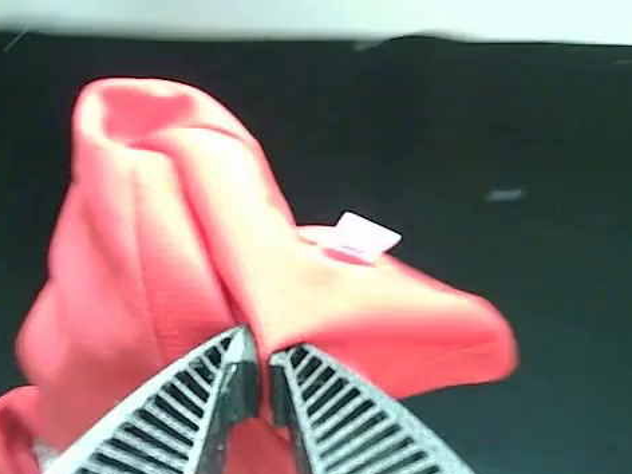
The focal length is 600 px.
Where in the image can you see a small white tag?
(355, 236)

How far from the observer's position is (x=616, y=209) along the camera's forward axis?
1.443 feet

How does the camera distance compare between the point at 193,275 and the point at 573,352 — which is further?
the point at 573,352

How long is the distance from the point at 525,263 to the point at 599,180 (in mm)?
90

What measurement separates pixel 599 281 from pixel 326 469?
0.37 meters

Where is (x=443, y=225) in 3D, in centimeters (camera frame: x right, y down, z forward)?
(10.0, -0.9, 47.2)

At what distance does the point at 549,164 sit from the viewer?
1.584 ft

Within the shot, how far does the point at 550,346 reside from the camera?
397 mm

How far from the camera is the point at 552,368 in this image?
38.8 centimetres

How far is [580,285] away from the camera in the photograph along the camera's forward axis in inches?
16.35

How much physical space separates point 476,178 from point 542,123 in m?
0.08

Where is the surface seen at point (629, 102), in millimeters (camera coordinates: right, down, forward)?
(255, -109, 494)

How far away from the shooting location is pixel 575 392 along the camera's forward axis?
1.227ft

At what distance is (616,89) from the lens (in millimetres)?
506

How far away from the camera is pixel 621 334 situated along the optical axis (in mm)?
386

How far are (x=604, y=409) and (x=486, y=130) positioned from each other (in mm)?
255

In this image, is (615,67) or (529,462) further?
(615,67)

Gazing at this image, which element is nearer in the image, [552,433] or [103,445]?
[103,445]
